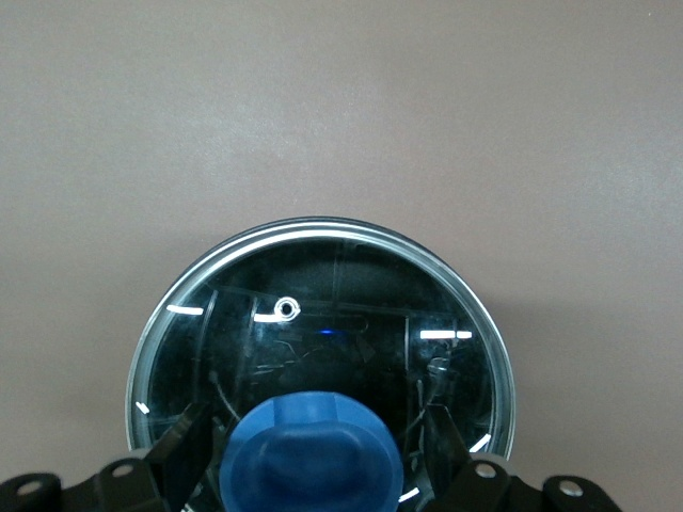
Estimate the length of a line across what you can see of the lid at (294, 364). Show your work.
Real size ≈ 16.7 cm
Edges: (132, 365), (508, 363)
Size in the image = √((508 - 132)² + (365 - 363)²) = 376 px
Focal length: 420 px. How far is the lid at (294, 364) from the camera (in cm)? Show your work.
Depth = focal length × real size / size in the image = 420 × 16.7 / 376 = 18.7 cm
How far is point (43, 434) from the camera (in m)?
0.27
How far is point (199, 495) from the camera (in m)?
0.17
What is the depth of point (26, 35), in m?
0.25
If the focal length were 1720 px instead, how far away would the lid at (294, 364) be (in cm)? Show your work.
Depth = focal length × real size / size in the image = 1720 × 16.7 / 376 = 76.4 cm
